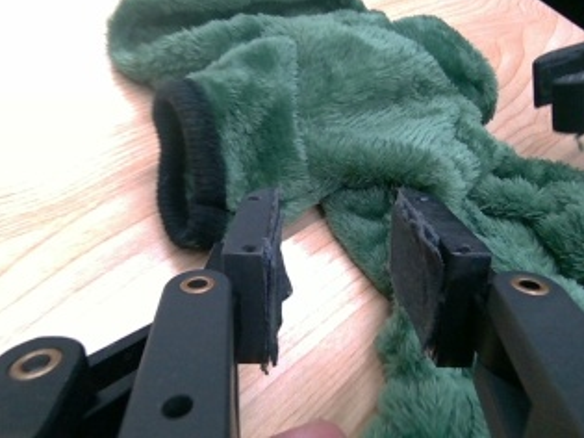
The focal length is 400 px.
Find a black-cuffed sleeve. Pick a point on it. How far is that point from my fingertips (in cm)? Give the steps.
Where the fingertips would meet: pixel (332, 222), depth ~ 11.2 cm
Black-cuffed sleeve: pixel (182, 167), depth ~ 12.8 cm
Forward = object depth - fingertip depth = 12.8 - 11.2 = 1.6 cm
Right of the fingertips ~ -4.6 cm
Down from the fingertips ~ -1.7 cm
Total distance = sqrt(forward**2 + right**2 + down**2) = sqrt(1.6**2 + (-4.6)**2 + (-1.7)**2) = 5.2 cm
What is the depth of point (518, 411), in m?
0.064
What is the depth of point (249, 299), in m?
0.076
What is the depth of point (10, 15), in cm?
16.9
